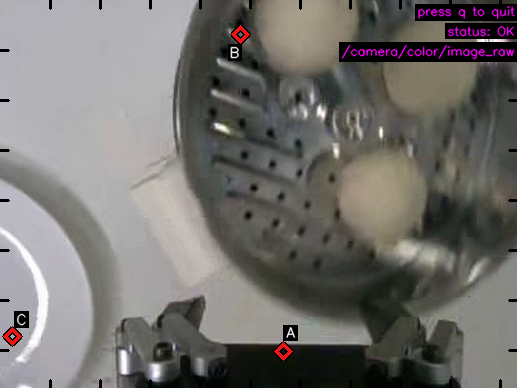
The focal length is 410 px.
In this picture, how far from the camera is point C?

451 mm

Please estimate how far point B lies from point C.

407 mm

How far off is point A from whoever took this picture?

157 mm

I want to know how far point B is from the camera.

314 mm

